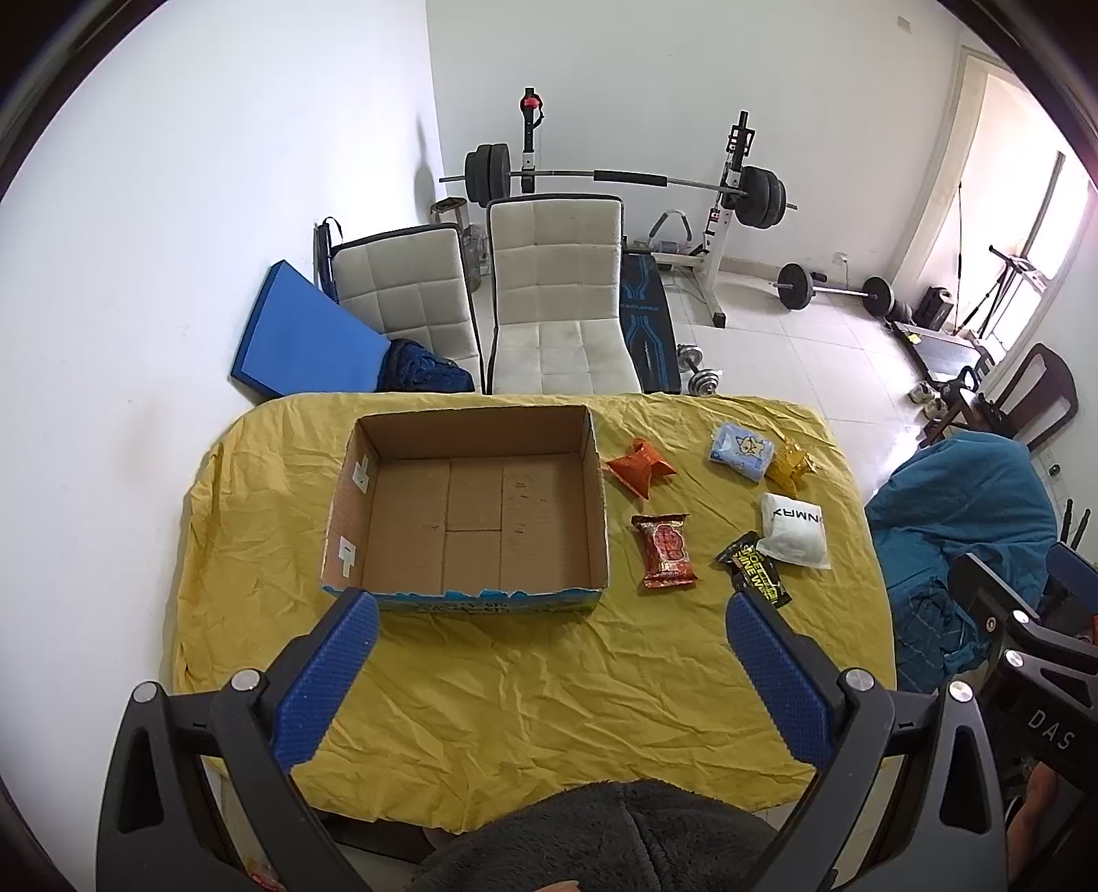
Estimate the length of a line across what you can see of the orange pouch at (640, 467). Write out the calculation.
Actual size: about 7.2 cm
Edge pixels: (623, 484), (658, 451)
Size in pixels = sqrt((658 - 623)^2 + (484 - 451)^2) = 48 px
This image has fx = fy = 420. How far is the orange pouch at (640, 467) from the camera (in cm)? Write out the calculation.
Depth = focal length * actual size / size in pixels = 420 * 7.2 / 48 = 63.0 cm
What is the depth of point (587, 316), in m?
1.294
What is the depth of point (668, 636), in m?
0.499
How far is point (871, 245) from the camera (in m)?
1.883
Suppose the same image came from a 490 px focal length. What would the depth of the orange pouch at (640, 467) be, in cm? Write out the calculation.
Depth = focal length * actual size / size in pixels = 490 * 7.2 / 48 = 73.5 cm
